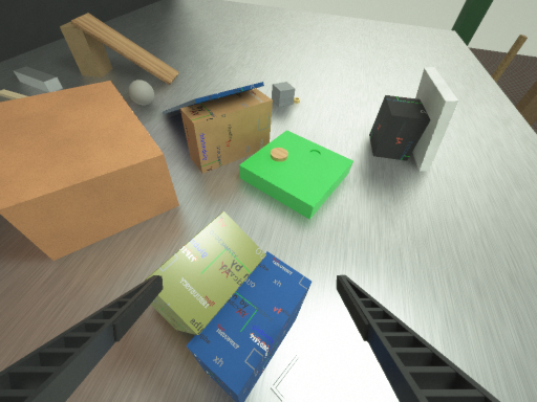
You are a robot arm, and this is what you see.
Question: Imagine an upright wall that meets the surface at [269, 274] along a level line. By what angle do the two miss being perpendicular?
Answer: about 0°

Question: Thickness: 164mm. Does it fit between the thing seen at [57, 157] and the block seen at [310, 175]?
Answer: no

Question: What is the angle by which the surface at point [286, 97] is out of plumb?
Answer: about 0°

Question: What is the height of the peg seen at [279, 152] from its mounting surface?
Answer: about 6mm

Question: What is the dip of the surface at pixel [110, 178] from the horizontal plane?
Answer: about 89°

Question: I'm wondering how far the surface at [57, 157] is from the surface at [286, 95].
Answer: about 384mm

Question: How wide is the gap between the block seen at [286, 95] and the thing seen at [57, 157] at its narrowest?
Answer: about 265mm

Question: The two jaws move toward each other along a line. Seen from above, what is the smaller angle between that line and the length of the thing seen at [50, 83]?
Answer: about 26°

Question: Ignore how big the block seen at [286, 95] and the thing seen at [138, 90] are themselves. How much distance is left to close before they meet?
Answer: about 224mm

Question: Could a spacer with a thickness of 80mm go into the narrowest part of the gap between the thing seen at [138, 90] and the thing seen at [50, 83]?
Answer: yes

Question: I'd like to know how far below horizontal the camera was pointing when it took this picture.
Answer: about 48°

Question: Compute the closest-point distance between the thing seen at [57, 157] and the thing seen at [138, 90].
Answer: about 71mm

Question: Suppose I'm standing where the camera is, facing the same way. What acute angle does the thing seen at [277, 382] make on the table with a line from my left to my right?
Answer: about 47°

